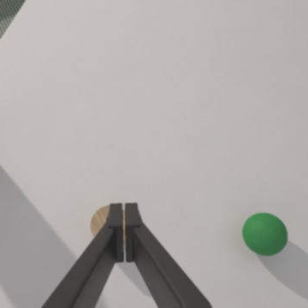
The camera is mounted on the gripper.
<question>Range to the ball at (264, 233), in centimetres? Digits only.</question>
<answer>31</answer>
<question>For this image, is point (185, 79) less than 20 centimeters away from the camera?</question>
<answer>no</answer>
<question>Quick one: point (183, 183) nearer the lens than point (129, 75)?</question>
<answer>yes</answer>
